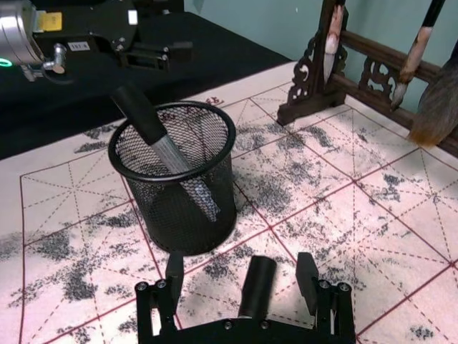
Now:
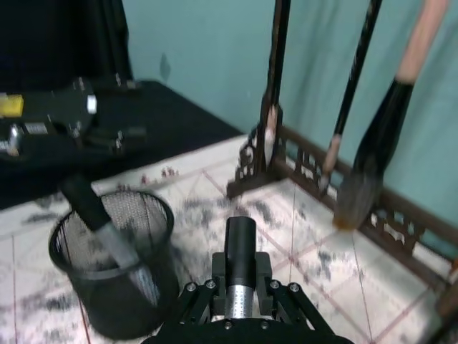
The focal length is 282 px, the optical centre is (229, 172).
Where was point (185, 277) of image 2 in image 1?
[241, 199]
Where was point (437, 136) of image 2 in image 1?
out of view
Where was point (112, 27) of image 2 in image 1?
out of view
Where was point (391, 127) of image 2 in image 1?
out of view
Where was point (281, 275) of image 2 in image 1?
[344, 197]
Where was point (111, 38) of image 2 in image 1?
out of view
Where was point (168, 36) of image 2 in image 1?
out of view
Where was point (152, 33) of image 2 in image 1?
out of view
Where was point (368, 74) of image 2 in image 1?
out of view
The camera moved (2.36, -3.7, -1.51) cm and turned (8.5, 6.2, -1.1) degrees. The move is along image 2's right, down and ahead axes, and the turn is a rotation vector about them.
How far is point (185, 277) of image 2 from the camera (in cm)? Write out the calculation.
In image 1: (241, 199)
Lens distortion: small
With the camera's turn undone = (241, 199) rotated by (-8.5, -6.2, 1.1) degrees = (209, 242)
Disparity in y = 242 − 277 = -35 px
Pixels from centre = 242 − 172 = 70 px
Depth = (focal length × move down − pixels from centre × move ahead) ÷ disparity = (282 × (-3.7) − 70 × (-1.51)) ÷ (-35) = (-1043.4 − (-105.7)) ÷ (-35) = -937.7 ÷ (-35) = 26.8 cm
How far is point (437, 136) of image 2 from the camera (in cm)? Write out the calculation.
In image 1: out of view, so can't triangulate
Depth by eye ≈ 29.7 cm
